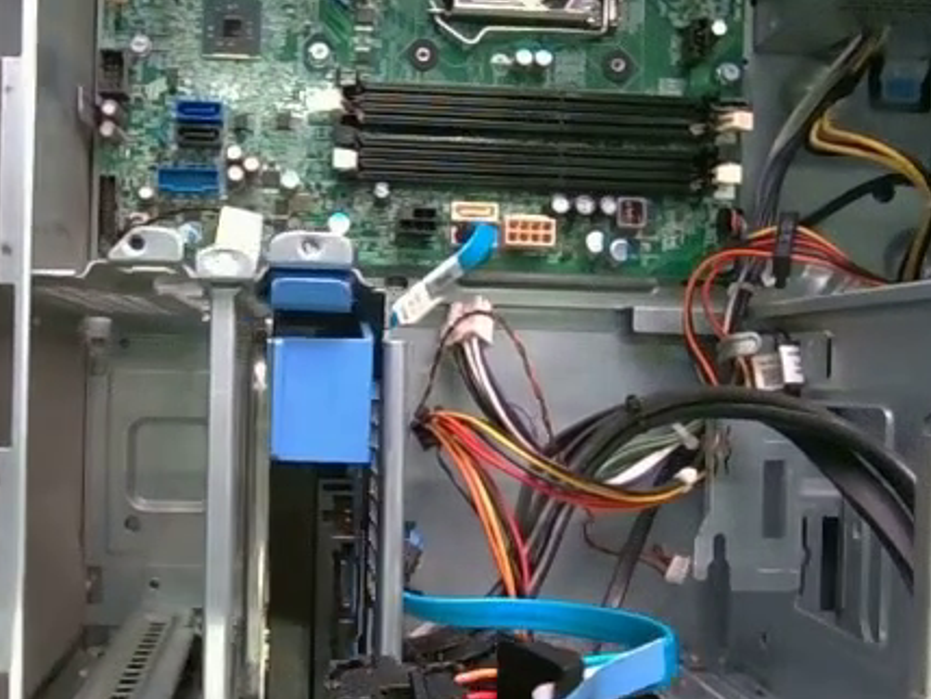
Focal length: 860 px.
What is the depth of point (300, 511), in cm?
18.7
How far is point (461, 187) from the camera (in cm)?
32.8
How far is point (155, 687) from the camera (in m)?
0.25
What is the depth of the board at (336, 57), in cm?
33.3
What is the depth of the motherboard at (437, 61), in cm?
33.2
